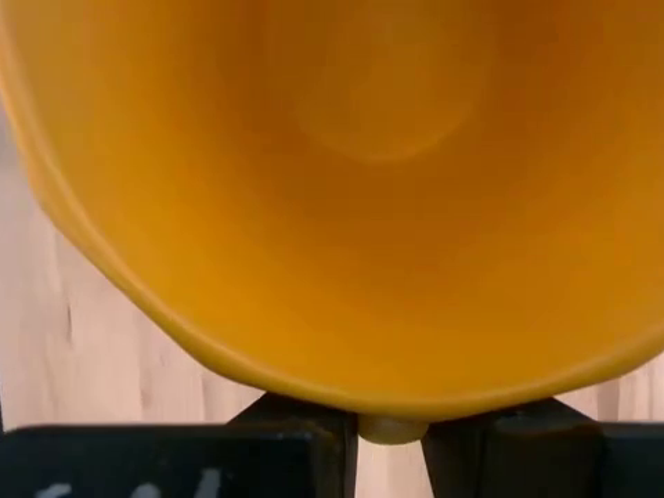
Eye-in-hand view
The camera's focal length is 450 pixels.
Which is nearer in depth, the point at (132,459) or the point at (357,396)?
the point at (132,459)
Estimate, in the real 3D scene, the distance from the point at (502,381) to the point at (376,403). In centimeters, please.
2.0 centimeters
Estimate the real-world distance between the point at (132,459) and the point at (357,396). In centimeters, please.
3.5 centimeters
how far away is the point at (533,378) from the point at (40,448)
In centimeters, please.
5.8 centimeters
